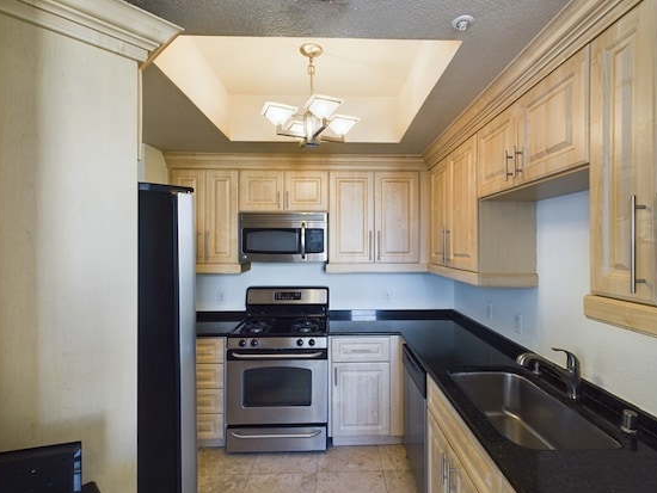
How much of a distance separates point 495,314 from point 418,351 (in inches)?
26.7

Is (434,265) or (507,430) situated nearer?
(507,430)

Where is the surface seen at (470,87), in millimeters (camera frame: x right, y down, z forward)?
(692, -773, 1643)

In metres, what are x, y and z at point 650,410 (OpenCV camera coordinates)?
(1.18, 0.60, 1.22)

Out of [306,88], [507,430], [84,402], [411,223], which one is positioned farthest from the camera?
[411,223]

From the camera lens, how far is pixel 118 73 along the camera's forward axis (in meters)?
1.10

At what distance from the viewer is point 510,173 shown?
1.53 m

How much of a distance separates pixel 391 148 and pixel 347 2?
1750mm

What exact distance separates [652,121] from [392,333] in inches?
89.1

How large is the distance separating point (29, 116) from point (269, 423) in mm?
2484

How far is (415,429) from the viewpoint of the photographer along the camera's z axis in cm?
221

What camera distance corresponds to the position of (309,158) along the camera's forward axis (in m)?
2.99

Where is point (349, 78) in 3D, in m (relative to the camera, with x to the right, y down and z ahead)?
(0.15, -1.15, 2.35)

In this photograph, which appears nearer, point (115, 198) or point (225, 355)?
point (115, 198)

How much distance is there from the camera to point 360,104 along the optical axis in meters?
2.65

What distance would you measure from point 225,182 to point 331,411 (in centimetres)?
208

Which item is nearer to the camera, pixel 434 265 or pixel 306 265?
pixel 434 265

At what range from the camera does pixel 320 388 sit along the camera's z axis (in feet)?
9.04

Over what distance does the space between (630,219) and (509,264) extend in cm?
115

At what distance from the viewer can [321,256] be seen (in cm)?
298

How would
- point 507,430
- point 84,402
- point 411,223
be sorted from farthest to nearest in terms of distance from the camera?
1. point 411,223
2. point 507,430
3. point 84,402

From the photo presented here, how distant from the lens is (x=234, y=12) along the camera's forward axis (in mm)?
1165

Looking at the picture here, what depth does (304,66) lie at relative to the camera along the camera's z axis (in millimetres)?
2209
